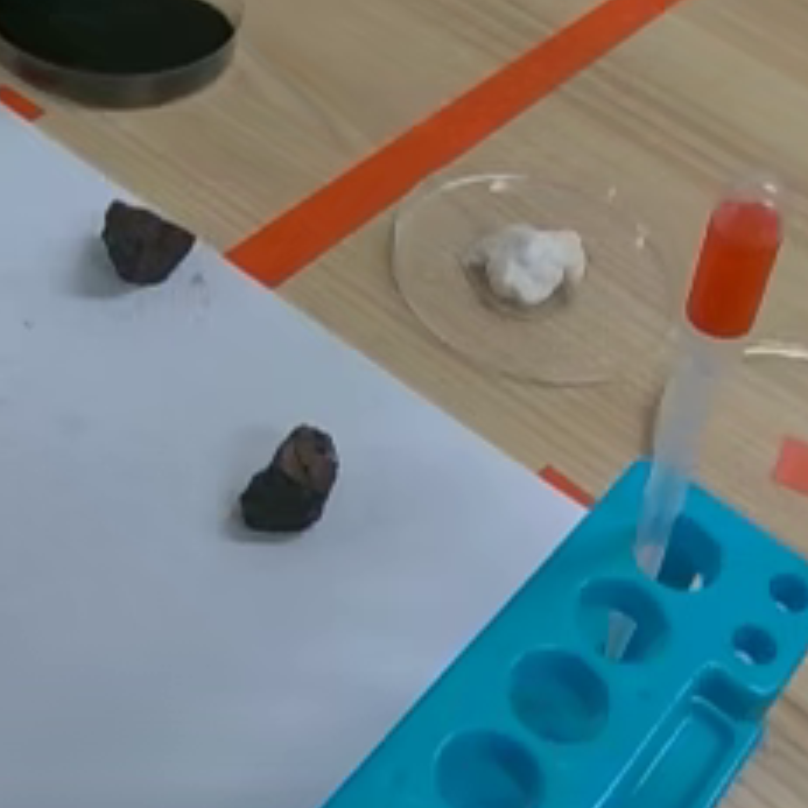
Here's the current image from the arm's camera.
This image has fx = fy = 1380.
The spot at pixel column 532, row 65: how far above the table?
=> It's 0.000 m up.
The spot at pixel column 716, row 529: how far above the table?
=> Its height is 0.072 m.
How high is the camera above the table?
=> It's 0.293 m up.
